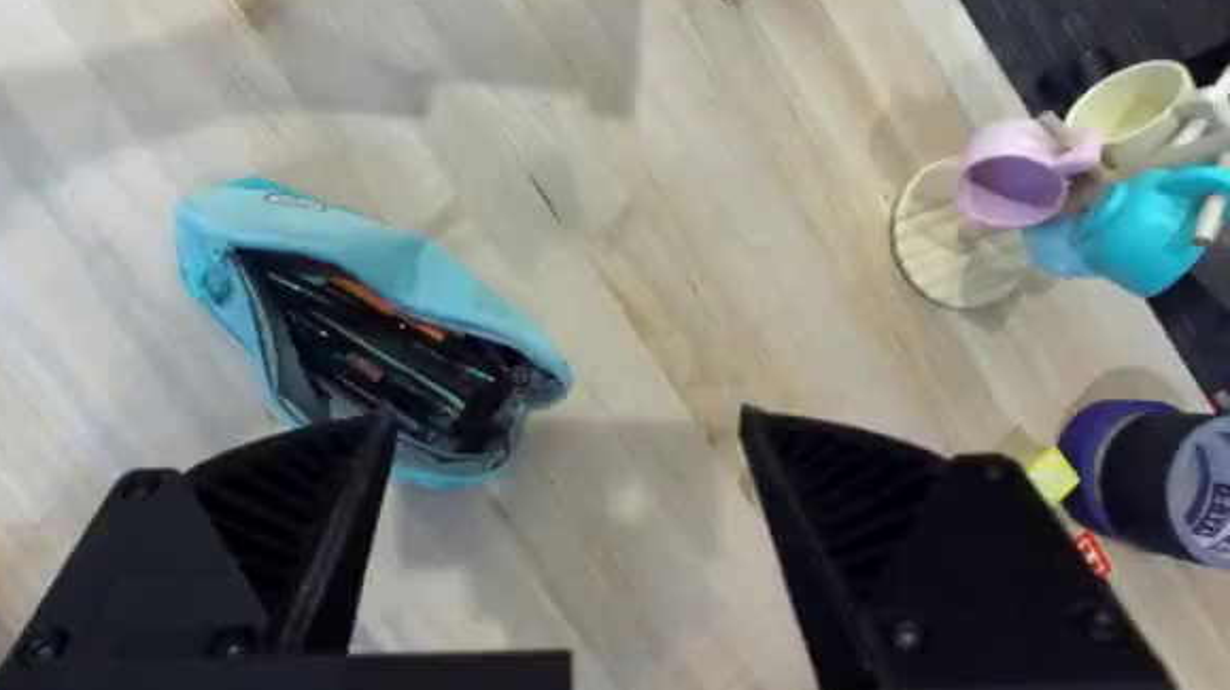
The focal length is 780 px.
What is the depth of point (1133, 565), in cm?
53.5
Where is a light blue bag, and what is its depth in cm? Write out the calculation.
Location: (364, 353)
Edges: (175, 242), (529, 412)
Size in pixels = sqrt((529 - 175)**2 + (412 - 242)**2) = 393 px
Physical size ~ 21.2 cm
Depth = focal length * physical size / size in pixels = 780 * 21.2 / 393 = 42.1 cm
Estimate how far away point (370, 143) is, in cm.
47.2
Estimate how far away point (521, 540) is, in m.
0.48
